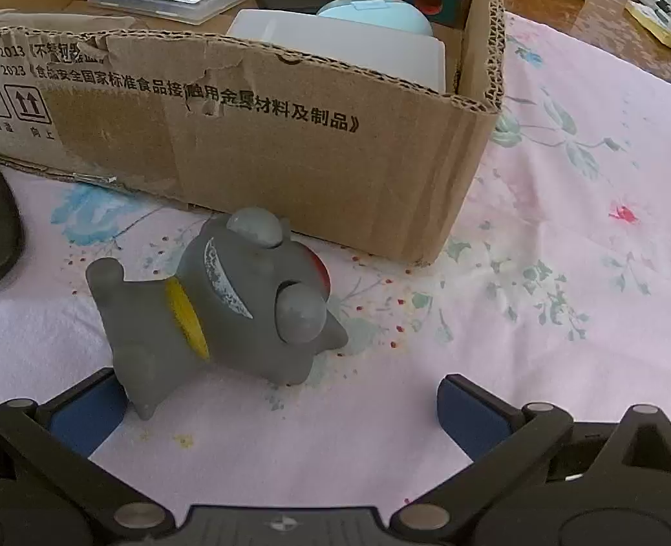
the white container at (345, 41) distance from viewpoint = 16.2 centimetres
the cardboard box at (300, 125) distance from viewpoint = 13.2 centimetres
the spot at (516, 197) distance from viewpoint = 20.8 centimetres
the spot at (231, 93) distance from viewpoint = 12.9 centimetres
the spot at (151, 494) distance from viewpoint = 12.7 centimetres
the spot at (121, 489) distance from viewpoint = 6.0 centimetres
